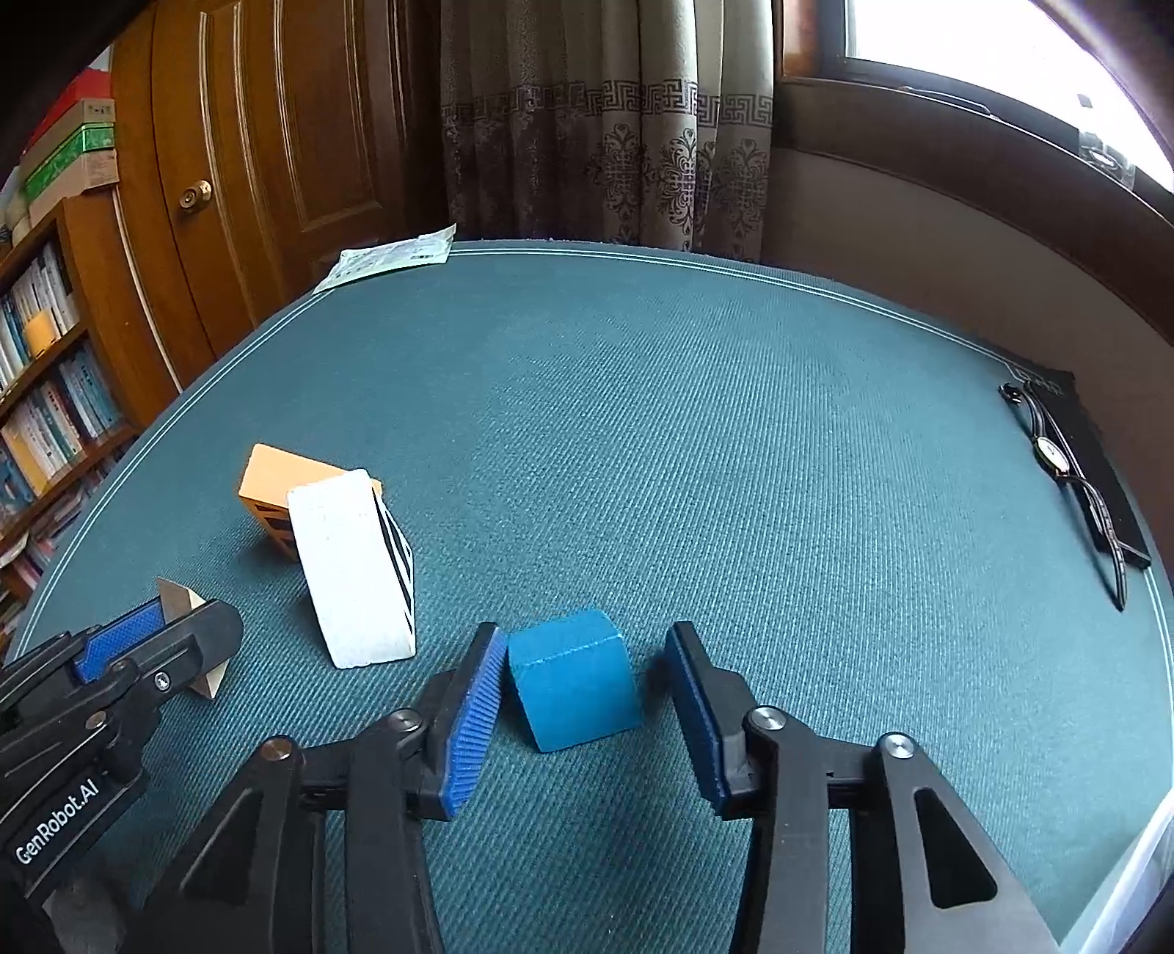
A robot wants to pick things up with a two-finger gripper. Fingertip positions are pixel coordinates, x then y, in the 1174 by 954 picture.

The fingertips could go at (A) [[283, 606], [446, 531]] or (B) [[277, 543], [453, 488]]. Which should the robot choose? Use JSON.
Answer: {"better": "A", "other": "blocked"}

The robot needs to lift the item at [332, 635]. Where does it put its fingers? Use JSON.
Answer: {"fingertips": [[295, 602], [436, 570]]}

